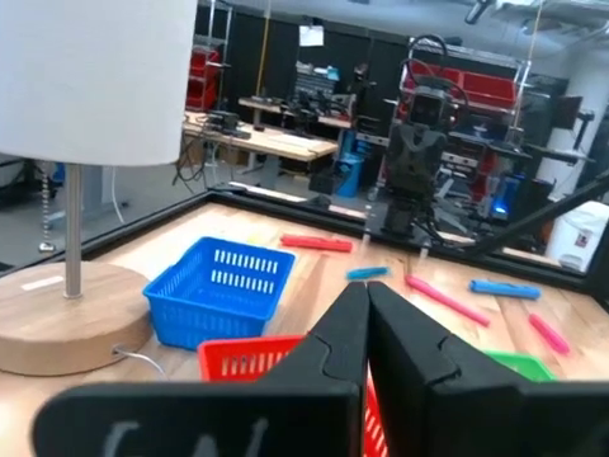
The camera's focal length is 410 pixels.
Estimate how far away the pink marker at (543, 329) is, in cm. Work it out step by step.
Actual size ≈ 7.6 cm
Edges: (529, 315), (568, 354)
Apparent size = √((568 - 529)² + (354 - 315)²) = 55 px
Depth = focal length · actual size / apparent size = 410 · 7.6 / 55 = 56.7 cm
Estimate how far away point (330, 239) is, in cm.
73.9
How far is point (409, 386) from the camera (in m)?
0.069
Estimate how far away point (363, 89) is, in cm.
471.9
